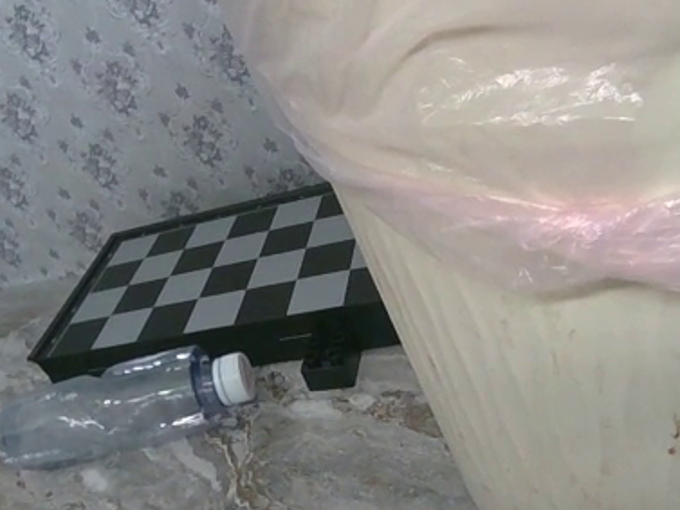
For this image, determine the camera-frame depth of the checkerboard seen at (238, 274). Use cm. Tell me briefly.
That's 53.1 centimetres.
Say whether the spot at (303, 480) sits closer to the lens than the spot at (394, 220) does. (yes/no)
No.
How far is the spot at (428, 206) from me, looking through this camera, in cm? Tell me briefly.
18.5 centimetres from the camera.
